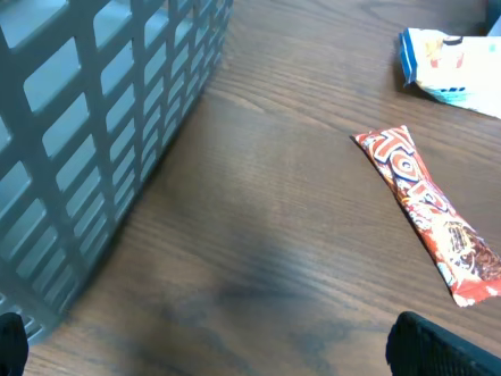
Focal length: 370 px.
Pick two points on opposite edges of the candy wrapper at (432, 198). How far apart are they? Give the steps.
Physical span ≈ 16.2 cm
Opposite edges: (389, 129), (493, 296)
Span in the image = √((493 - 389)² + (296 - 129)²) = 197 px
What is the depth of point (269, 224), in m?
0.307
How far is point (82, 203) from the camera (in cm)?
19.6
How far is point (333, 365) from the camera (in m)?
0.251
